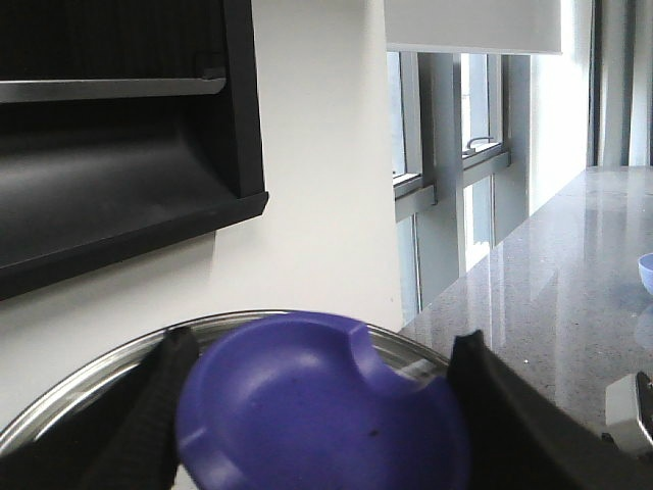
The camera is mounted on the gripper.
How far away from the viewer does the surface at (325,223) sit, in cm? around 71.1 centimeters
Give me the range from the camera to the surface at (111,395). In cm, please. around 8.1 centimeters
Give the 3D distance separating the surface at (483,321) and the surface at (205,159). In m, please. around 0.645 meters
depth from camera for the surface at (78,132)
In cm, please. around 39.6 centimeters
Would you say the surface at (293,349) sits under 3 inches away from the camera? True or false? false
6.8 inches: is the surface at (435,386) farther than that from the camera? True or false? false
